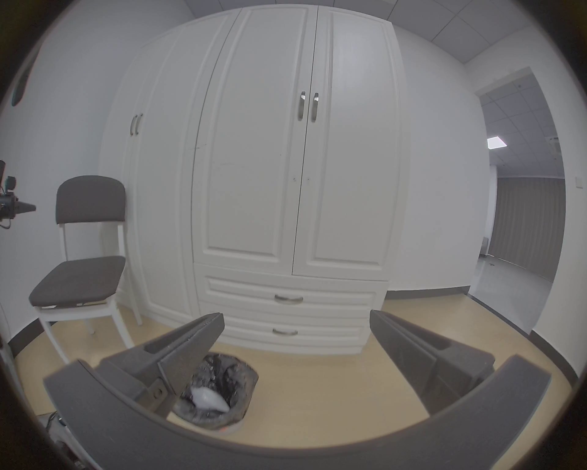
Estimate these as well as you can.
Prompt: How much distance separates the camera from the surface at x=283, y=96 (cm)? Tell me briefly.
Response: Looks like 44 centimeters.

Prompt: What's the depth of the surface at x=283, y=177 in this frame (cm)? Answer in a sentence.
Response: The surface at x=283, y=177 sits about 50 centimeters away.

Prompt: Say the depth of the surface at x=232, y=150. I need it in cm. Tell me briefly.
Response: Approximately 48 centimeters.

Prompt: depth of the surface at x=350, y=151
I need it in cm. Tell me briefly.
Response: 48 centimeters or so.

Prompt: Give the depth of the surface at x=401, y=158 relative to the camera. I need it in cm. Tell me briefly.
Response: About 47 centimeters from the camera.

Prompt: Length of the straight line joining the surface at x=283, y=96 and the surface at x=350, y=151 (cm)? Answer in a sentence.
Response: It comes to 30 centimeters.

